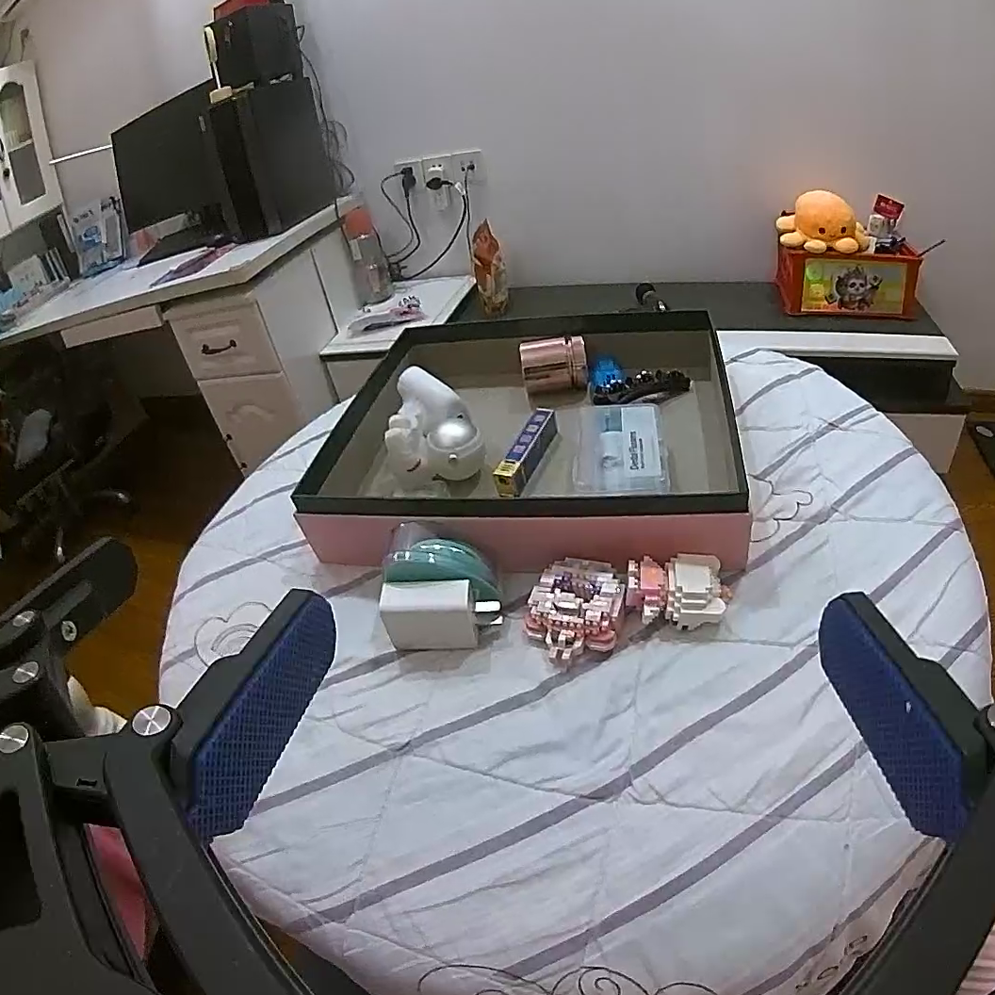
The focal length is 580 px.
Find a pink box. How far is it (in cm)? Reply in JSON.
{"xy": [529, 528], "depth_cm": 32.1}
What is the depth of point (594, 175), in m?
1.34
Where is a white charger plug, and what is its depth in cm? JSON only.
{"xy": [434, 614], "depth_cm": 28.7}
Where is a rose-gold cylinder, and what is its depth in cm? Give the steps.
Location: (552, 358)
Edge pixels: (521, 369), (587, 363)
Apparent size = √((587 − 521)² + (369 − 363)²) = 66 px
True size ≈ 5.4 cm
Depth = focal length × true size ÷ apparent size = 580 × 5.4 ÷ 66 = 47.5 cm
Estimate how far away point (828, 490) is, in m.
0.37
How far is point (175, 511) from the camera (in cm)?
155.8
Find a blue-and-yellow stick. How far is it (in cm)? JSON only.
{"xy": [526, 452], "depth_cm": 40.4}
